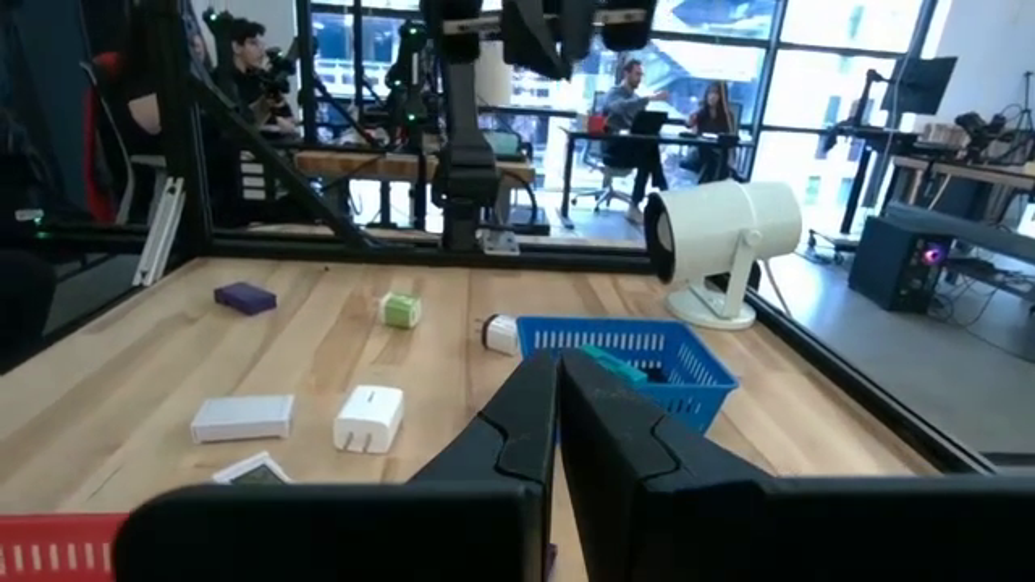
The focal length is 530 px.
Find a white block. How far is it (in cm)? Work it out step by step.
Position in the image: (367, 421)
Opposite edges: (365, 451), (371, 386)
Span in pixels = sqrt((371 - 365)^2 + (451 - 386)^2) = 65 px
Real span: about 4.8 cm
Distance = focal length * real span / span in pixels = 530 * 4.8 / 65 = 39.1 cm
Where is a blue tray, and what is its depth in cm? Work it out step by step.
Position in the image: (655, 345)
Opposite edges: (549, 317), (728, 394)
Span in pixels = sqrt((728 - 549)^2 + (394 - 317)^2) = 195 px
Real span: about 15.8 cm
Distance = focal length * real span / span in pixels = 530 * 15.8 / 195 = 42.9 cm
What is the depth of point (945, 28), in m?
3.497
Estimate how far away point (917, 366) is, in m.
2.279
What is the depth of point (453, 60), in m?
0.450
